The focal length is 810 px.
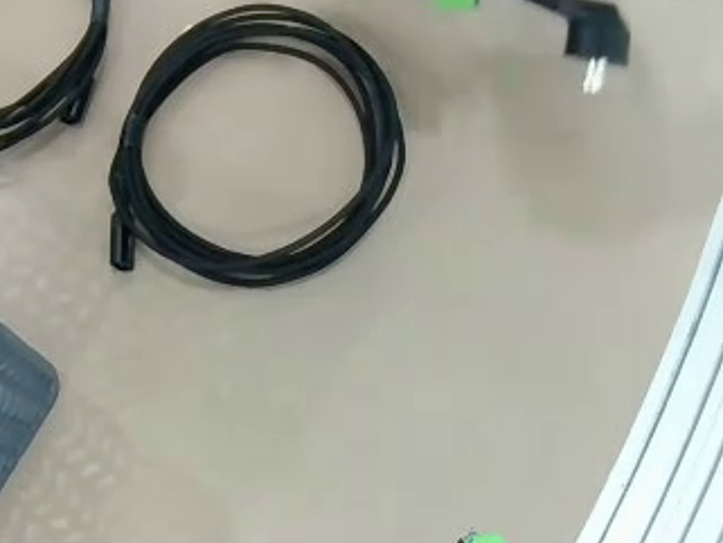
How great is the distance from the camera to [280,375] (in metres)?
0.426

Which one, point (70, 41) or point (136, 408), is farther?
point (70, 41)

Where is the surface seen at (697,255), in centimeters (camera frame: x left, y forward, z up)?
(-20.0, 45.7, 1.2)

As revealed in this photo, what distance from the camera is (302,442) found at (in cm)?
41.6

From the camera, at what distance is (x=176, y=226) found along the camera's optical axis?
17.22 inches

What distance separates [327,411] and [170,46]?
23.7cm

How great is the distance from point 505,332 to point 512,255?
44mm

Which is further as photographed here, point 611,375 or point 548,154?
point 548,154

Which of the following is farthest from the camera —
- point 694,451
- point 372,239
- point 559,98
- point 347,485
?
point 694,451

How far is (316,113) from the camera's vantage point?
0.475 m

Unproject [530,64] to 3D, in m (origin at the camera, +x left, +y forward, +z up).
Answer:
(-0.107, 0.491, 0.129)

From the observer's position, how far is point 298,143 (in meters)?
0.469

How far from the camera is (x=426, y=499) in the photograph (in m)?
0.409

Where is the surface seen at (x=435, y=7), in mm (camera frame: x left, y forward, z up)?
(-50, 500, 167)

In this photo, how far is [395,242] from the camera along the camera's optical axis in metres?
0.452

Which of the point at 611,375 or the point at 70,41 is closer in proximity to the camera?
the point at 611,375

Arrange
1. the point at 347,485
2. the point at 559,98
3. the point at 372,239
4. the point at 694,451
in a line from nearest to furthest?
the point at 347,485
the point at 372,239
the point at 559,98
the point at 694,451

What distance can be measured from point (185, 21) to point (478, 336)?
0.873 ft

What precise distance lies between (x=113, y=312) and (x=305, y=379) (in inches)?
4.46

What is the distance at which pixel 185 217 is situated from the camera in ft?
1.483

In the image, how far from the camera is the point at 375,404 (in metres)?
0.423

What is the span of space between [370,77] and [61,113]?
18.5cm

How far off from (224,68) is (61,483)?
26.3 centimetres
